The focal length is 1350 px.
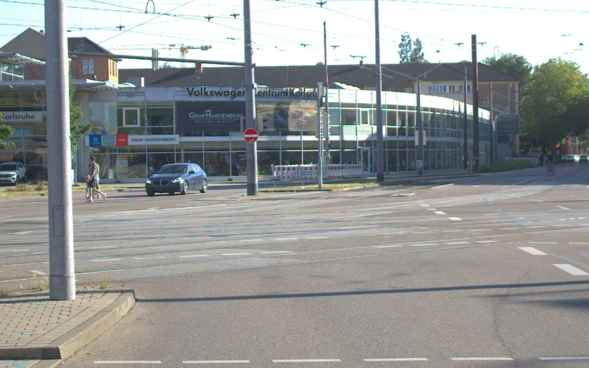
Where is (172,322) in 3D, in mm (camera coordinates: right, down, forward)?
(-1181, 1326, 13076)

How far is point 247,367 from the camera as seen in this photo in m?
10.3

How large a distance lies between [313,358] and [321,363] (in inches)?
11.2

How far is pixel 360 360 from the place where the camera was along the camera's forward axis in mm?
10658

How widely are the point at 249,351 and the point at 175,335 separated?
3.96 feet

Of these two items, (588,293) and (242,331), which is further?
(588,293)

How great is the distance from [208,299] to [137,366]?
474 centimetres

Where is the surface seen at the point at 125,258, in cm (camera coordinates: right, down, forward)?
(-262, 115, 2097)

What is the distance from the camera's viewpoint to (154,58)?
56160 millimetres

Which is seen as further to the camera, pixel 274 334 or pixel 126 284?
pixel 126 284

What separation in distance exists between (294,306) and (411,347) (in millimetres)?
3271

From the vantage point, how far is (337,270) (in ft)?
61.4

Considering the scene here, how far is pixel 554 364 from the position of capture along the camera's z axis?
420 inches

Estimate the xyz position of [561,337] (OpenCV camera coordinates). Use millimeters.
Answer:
(2439, 1393, 12307)

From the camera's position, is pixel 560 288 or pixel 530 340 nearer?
pixel 530 340

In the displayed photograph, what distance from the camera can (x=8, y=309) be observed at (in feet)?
42.8

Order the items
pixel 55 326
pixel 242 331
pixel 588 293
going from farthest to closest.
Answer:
pixel 588 293
pixel 242 331
pixel 55 326

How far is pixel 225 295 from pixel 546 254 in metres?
7.39

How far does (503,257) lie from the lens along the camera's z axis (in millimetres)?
20616

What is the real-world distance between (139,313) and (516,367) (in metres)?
4.60

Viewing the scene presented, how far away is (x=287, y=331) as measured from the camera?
41.1 feet

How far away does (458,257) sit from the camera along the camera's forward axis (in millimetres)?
20528

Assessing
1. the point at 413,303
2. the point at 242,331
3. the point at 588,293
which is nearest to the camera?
the point at 242,331
